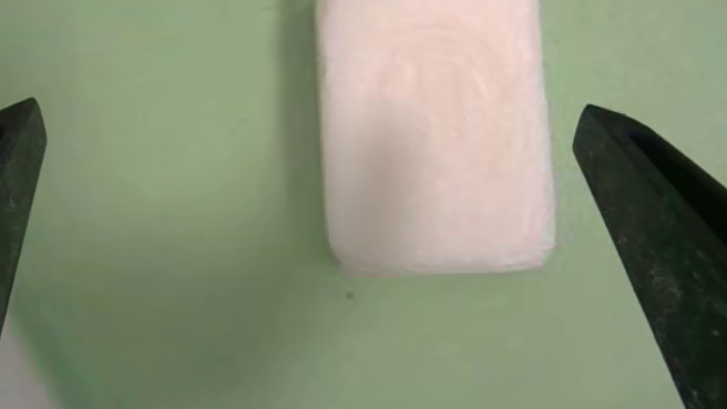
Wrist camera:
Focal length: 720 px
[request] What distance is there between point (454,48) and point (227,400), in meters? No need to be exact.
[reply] 0.12 m.
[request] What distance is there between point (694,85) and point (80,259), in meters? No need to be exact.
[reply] 0.19 m.
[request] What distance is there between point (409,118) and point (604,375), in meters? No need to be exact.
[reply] 0.09 m.
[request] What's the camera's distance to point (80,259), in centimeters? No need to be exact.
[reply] 22 cm.
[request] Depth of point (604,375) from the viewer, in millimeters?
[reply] 219 mm.
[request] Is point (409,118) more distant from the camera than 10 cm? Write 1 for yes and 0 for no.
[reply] 1
